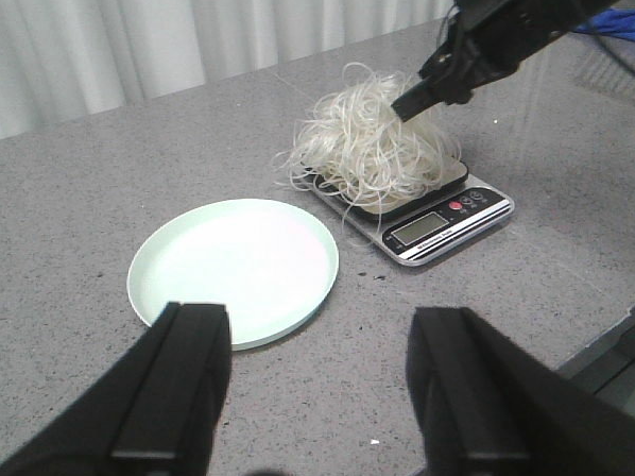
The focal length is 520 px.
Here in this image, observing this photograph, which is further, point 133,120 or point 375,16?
point 375,16

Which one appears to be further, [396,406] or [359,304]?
[359,304]

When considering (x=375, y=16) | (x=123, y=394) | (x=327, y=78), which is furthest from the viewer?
(x=375, y=16)

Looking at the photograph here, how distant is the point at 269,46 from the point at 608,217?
0.567 m

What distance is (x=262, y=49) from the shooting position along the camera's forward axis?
0.834 meters

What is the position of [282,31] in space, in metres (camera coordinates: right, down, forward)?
(-0.057, -0.341, 0.852)

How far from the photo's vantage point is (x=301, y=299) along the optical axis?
43.8cm

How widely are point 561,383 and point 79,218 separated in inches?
21.96

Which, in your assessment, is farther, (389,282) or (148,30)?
(148,30)

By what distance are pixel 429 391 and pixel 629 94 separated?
77.9 cm

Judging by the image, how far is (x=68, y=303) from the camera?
463mm

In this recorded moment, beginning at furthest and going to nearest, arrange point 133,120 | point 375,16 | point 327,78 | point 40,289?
point 375,16, point 327,78, point 133,120, point 40,289

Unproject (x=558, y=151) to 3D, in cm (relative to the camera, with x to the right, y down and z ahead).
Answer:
(28.5, -10.3, 61.5)

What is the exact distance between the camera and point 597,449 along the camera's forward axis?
0.219 ft

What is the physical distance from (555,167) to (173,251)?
428 mm

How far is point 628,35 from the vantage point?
0.880 m

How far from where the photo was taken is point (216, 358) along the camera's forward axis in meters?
0.100

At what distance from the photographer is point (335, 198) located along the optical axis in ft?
1.728

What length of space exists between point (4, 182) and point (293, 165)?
1.120ft

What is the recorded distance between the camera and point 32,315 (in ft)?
1.491

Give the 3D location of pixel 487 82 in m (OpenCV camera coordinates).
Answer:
(0.137, -0.125, 0.416)

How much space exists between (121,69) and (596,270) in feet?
2.185

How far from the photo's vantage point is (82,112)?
749 millimetres
